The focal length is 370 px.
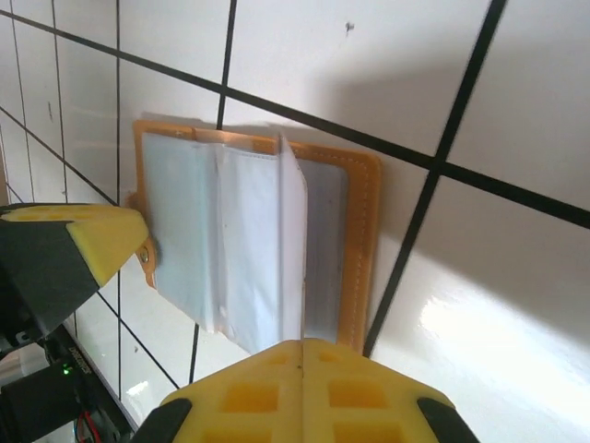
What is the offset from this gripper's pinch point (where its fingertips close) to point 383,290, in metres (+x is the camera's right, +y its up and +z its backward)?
(0.029, 0.012, -0.033)

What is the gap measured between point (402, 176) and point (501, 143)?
2.9 cm

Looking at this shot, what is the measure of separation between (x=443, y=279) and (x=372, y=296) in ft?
0.09

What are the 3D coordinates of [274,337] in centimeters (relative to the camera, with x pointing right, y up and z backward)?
(-0.9, -4.8, -15.5)

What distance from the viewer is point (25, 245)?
163mm

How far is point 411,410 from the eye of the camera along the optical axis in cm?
5.9

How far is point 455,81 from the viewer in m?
0.10

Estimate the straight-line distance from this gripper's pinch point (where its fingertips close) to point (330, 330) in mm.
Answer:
48

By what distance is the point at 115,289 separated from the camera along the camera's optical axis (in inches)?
11.49

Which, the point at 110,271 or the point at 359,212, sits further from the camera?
the point at 110,271

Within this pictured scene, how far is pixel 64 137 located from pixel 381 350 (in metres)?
0.30

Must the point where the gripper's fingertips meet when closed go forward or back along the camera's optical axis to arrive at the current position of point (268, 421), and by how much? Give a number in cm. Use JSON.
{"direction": "back", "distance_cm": 3.5}

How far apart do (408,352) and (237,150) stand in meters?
0.10

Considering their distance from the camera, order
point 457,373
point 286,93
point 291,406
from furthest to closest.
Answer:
point 286,93, point 457,373, point 291,406

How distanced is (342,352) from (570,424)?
0.226ft

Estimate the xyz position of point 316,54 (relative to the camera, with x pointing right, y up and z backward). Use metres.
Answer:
(0.008, 0.058, -0.124)

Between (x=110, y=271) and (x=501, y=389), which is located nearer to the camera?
(x=501, y=389)

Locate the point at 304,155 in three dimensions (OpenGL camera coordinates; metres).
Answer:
(0.004, 0.025, -0.132)

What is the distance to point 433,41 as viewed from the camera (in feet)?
0.33

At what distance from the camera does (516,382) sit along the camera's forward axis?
103mm

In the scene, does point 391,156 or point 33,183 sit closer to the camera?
point 391,156

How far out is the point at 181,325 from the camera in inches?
9.06

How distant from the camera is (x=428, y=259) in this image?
113 millimetres

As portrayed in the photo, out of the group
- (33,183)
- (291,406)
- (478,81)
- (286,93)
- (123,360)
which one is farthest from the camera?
(33,183)

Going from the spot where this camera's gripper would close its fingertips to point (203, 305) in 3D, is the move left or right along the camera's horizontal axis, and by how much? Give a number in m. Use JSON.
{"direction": "left", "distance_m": 0.049}

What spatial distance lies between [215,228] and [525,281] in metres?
0.12

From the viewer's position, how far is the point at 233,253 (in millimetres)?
164
